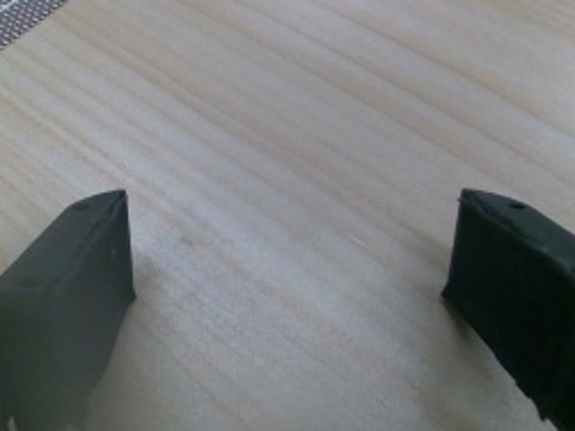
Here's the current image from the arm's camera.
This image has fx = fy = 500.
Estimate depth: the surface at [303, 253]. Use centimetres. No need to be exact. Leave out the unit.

11

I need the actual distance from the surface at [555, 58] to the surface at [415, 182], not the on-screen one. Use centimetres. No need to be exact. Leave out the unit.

6

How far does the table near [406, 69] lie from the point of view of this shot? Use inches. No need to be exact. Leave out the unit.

5

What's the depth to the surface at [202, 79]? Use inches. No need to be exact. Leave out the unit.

5

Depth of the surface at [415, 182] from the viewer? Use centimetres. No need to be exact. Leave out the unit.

12

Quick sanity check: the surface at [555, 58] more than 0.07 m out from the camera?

Yes.

